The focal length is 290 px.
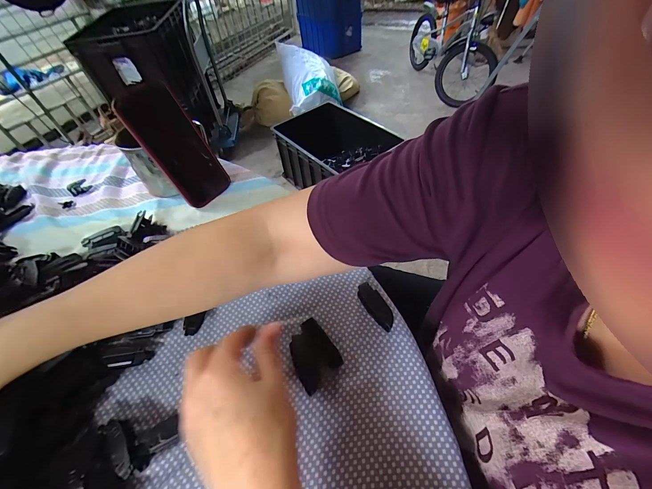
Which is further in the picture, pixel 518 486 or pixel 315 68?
pixel 315 68

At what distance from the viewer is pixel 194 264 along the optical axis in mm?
225

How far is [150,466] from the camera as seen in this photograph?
0.23 metres

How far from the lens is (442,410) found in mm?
248

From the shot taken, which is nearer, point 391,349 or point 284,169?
point 391,349

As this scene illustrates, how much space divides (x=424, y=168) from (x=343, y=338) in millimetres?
184

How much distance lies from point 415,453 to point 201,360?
18.4 centimetres

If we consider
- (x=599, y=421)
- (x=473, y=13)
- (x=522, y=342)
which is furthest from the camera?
(x=473, y=13)

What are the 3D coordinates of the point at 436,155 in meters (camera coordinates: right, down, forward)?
(0.076, -0.061, 0.196)

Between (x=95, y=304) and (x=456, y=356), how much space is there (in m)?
0.30

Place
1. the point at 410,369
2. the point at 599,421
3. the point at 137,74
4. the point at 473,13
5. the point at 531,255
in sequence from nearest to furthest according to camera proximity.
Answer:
1. the point at 599,421
2. the point at 531,255
3. the point at 410,369
4. the point at 137,74
5. the point at 473,13

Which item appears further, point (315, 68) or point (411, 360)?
point (315, 68)

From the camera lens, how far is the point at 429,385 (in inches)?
10.26

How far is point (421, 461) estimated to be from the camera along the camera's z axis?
226 millimetres

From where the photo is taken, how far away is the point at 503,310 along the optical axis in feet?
0.70

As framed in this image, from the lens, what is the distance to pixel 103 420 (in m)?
0.26

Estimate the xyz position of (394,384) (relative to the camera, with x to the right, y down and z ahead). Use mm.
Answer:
(63, 128, 262)

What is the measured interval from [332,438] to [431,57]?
9.437ft

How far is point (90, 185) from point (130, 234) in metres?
0.21

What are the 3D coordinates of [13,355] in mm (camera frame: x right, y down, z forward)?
(-213, 75, 195)

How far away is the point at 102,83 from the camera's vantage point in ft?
5.27

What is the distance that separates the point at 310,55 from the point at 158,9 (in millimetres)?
1070

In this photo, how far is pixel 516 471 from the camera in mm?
197
